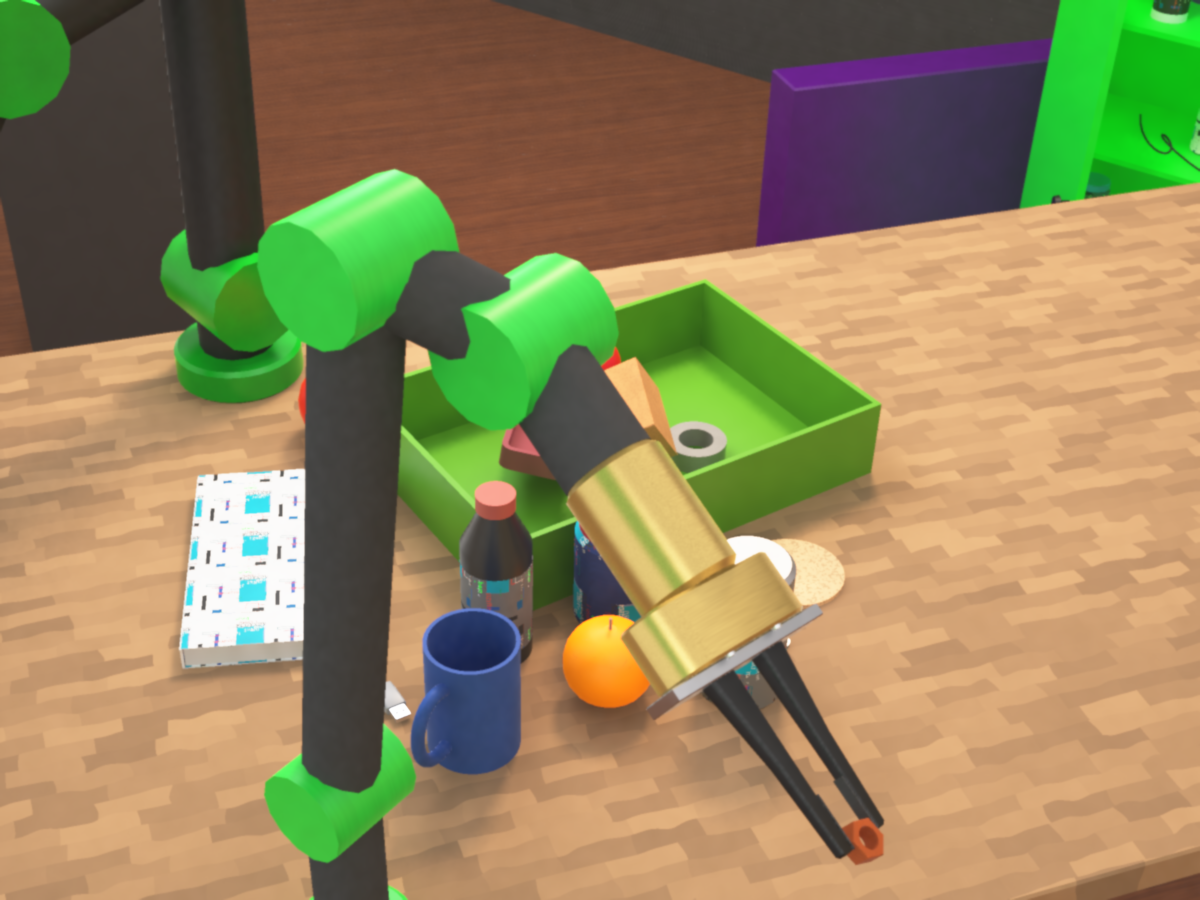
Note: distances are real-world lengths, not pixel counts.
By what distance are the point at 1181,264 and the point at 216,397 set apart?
1.06 meters

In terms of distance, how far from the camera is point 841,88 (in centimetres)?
302.9

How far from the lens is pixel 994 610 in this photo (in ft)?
4.28

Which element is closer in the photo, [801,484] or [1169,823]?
[1169,823]

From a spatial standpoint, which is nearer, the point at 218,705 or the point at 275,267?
the point at 275,267

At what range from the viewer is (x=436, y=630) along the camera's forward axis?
1.13 meters

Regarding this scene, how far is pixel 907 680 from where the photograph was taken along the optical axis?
1.23 metres

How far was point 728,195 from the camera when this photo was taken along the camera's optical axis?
3.92 meters

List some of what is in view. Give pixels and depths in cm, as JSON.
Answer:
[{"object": "mug", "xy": [473, 700], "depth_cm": 110.2}]

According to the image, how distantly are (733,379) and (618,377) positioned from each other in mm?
250

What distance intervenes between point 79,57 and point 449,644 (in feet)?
6.79

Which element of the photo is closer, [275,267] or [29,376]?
[275,267]

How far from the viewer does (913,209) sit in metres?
3.25

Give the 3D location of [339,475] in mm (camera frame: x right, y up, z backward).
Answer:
(-120, -12, -742)

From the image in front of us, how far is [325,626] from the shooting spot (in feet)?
2.65

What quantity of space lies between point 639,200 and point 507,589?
9.166 ft

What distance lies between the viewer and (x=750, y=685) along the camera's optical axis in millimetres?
1181

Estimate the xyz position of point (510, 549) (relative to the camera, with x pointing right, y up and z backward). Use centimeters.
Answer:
(-6.5, -7.3, -117.3)
